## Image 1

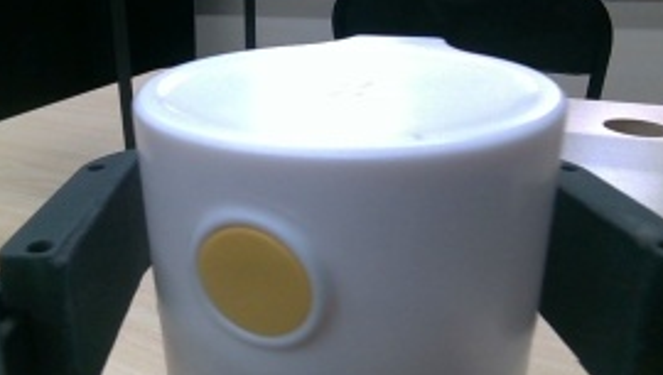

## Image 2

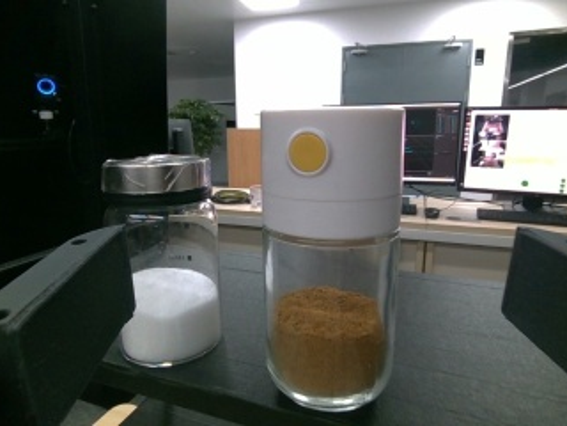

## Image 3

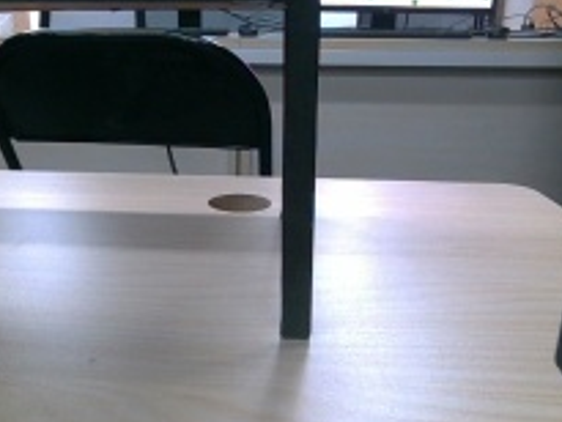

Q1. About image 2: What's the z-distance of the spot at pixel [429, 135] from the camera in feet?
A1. 5.5 feet

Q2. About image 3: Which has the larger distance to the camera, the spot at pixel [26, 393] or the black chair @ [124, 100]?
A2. The black chair @ [124, 100]

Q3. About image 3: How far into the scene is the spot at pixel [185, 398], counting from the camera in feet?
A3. 0.7 feet

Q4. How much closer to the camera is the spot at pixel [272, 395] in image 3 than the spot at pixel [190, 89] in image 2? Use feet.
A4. 14.0 feet

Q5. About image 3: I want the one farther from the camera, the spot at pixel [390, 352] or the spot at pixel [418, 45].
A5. The spot at pixel [418, 45]

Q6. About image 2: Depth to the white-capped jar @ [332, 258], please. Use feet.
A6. 0.5 feet

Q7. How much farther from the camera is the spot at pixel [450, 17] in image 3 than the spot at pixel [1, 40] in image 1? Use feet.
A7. 2.1 feet

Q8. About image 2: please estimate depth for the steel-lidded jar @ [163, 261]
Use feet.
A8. 0.7 feet

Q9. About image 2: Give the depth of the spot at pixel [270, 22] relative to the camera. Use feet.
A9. 11.4 feet

